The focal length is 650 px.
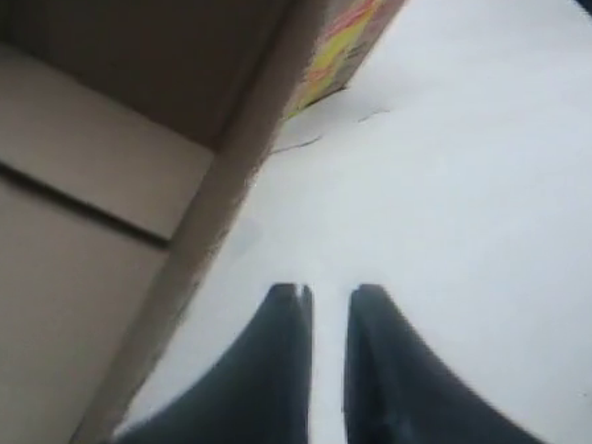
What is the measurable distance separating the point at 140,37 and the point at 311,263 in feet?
0.620

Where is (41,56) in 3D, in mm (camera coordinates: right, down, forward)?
(-172, -113, 452)

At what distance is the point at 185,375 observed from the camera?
14.83 inches

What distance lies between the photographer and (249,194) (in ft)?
1.567

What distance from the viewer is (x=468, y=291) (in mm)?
504

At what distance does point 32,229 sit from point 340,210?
0.220 m

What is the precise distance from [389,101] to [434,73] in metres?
0.095

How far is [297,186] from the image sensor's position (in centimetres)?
50.3

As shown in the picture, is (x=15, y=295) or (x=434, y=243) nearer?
(x=15, y=295)

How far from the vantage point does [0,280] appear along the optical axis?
1.177 ft

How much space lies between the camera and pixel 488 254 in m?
0.540

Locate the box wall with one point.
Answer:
(221, 204)

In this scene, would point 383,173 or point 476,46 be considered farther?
point 476,46

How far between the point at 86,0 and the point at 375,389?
39.5 cm

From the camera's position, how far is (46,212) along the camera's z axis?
393mm

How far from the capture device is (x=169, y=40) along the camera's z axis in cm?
42.1

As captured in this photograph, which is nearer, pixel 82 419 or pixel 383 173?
pixel 82 419

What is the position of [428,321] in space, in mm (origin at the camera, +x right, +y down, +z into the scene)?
(96, 72, 471)
